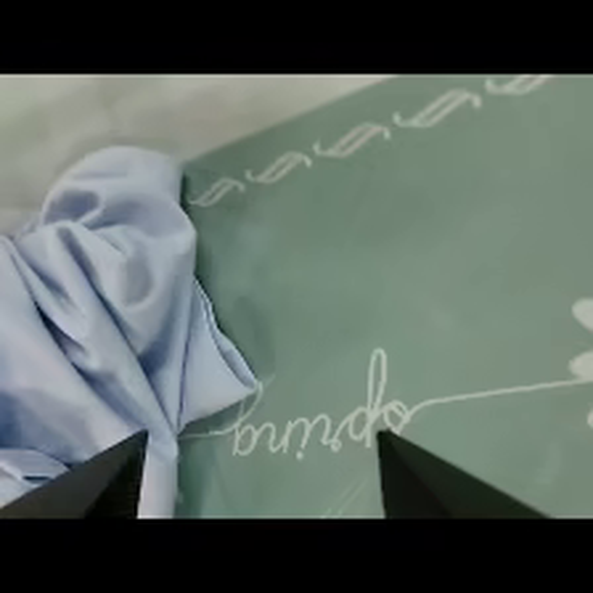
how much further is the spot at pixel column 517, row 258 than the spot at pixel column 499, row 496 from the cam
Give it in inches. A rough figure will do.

3 inches

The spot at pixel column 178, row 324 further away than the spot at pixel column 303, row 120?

yep

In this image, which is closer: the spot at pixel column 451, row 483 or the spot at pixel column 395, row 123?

the spot at pixel column 451, row 483

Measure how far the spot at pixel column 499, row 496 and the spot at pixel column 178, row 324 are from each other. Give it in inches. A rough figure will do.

8 inches

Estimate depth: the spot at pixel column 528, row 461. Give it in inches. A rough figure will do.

9 inches

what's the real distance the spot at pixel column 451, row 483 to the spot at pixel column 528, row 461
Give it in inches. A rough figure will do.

4 inches

